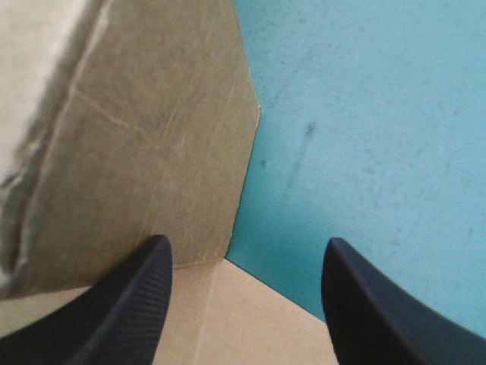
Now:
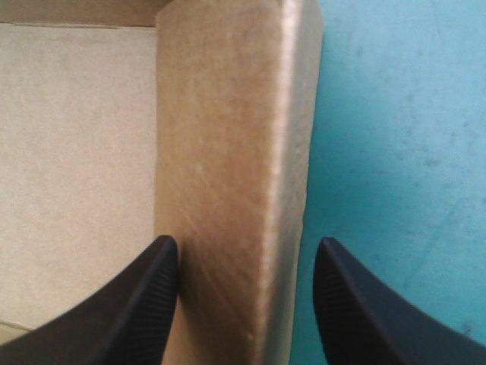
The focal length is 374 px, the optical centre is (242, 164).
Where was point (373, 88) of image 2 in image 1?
out of view
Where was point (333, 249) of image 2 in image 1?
on the gripper
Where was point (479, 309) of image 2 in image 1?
[322, 114]
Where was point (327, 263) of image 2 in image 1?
on the gripper
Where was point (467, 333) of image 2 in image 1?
[313, 130]
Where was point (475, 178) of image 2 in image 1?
[329, 31]
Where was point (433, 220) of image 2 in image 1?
[301, 55]
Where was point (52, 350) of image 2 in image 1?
on the gripper
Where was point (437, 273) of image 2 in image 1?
[299, 89]
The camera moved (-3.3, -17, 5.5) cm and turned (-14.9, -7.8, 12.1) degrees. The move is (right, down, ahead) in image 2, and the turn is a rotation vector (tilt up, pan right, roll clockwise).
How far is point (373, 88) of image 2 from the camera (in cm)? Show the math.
Same point in image 1: out of view, so can't triangulate
Depth by eye ≈ 16.3 cm
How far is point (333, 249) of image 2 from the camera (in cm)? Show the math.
Same point in image 1: it moves with the camera, so can't triangulate
Depth by eye ≈ 10.8 cm
